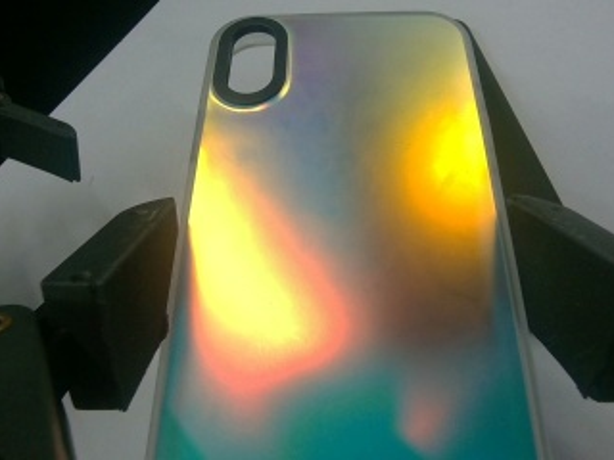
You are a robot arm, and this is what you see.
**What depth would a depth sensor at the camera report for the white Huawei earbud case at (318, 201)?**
Can't see any white Huawei earbud case.

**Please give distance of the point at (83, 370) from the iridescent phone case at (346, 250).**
50 mm.

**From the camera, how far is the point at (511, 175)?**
160 mm.

